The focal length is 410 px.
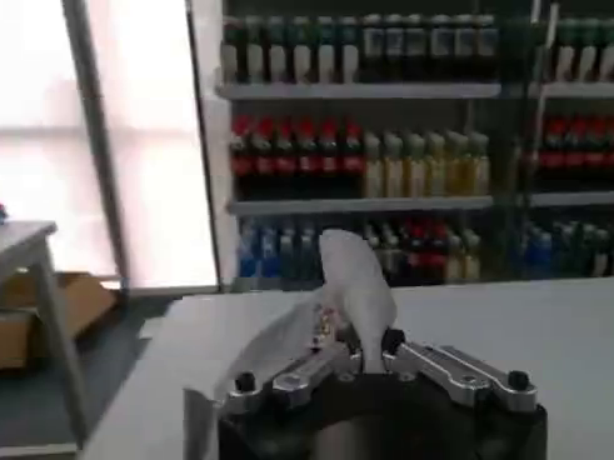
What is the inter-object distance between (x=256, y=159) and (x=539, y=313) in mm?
982

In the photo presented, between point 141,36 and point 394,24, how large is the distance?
1.117 m

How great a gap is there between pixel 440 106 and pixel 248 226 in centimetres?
89.4

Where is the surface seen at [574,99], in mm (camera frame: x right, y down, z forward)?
(1070, -524, 1557)

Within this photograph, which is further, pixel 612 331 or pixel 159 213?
pixel 159 213

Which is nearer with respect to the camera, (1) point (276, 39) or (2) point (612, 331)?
(2) point (612, 331)

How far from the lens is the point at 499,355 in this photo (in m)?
0.466

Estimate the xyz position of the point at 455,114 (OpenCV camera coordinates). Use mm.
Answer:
(601, -467, 1621)

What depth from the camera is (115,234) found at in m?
2.042

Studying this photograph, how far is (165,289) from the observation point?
217.5 centimetres

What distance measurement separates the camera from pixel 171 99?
187.6 centimetres

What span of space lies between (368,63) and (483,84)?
0.370m

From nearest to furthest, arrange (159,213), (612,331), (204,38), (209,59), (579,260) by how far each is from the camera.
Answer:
(612,331) < (204,38) < (209,59) < (579,260) < (159,213)

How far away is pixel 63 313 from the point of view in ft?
3.518

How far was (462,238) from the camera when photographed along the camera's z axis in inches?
56.96

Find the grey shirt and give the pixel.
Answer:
(355, 278)

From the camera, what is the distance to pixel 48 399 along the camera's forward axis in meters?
1.509

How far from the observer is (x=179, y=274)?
7.062 ft
